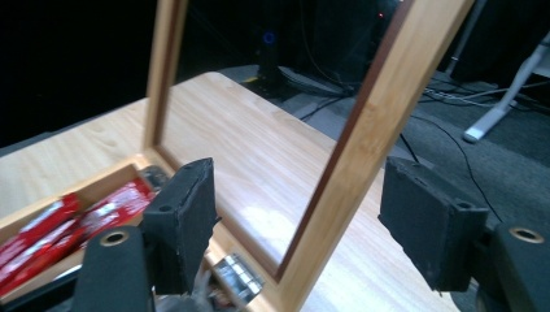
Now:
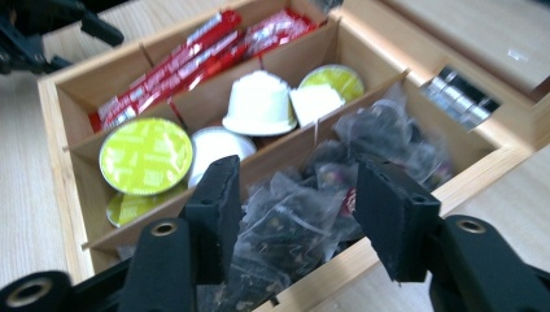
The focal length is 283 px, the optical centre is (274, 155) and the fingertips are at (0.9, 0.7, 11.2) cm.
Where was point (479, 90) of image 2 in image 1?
[251, 270]
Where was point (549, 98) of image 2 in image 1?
[284, 280]
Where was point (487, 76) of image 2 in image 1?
[253, 260]
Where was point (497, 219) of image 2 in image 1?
out of view
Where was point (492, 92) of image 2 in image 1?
[257, 274]
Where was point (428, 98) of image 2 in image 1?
[220, 274]
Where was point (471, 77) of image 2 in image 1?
[245, 260]
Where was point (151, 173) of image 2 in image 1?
out of view
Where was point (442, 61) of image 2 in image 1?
[229, 244]
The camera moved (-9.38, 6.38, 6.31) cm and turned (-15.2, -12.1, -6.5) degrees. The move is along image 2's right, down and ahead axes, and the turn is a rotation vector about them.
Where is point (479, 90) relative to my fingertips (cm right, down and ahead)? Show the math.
Match in image 1: (251, 270)
Lens distortion: small
Corrected for the turn = (251, 270) rotated by (15.2, 12.1, 6.5) degrees = (303, 190)
Shift in x = 303 - 479 = -176 px
Pixels from centre = 303 - 274 = 29 px
Depth = (focal length · move right - pixels from centre · move ahead) / shift = (283 · (-9.38) - 29 · 6.31) / (-176) = (-2654.54 - 182.99) / (-176) = -2837.53 / (-176) = 16.1 cm
Right of the camera ≈ 11.8 cm
Down from the camera ≈ -3.8 cm
Offset = (right, down, depth) - fingertips = (11.8, -3.8, 16.1) - (0.9, 0.7, 11.2) = (10.9, -4.5, 4.9) cm
Between the fingers? no
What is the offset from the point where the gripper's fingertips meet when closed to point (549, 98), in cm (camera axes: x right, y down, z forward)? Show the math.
Match in image 1: (284, 280)
Lens distortion: small
Corrected for the turn = (284, 280) rotated by (15.2, 12.1, 6.5) degrees = (333, 203)
Shift in x = 333 - 549 = -216 px
Pixels from centre = 333 - 274 = 59 px
Depth = (focal length · move right - pixels from centre · move ahead) / shift = (283 · (-9.38) - 59 · 6.31) / (-216) = (-2654.54 - 372.29) / (-216) = -3026.83 / (-216) = 14.0 cm
Right of the camera = (x - centre x) · depth / focal length = (549 - 274) · 14.0 / 283 = 13.6 cm
Down from the camera = (y - centre y) · depth / focal length = (98 - 155) · 14.0 / 283 = -2.8 cm
Offset = (right, down, depth) - fingertips = (13.6, -2.8, 14.0) - (0.9, 0.7, 11.2) = (12.7, -3.5, 2.8) cm
Between the fingers? no
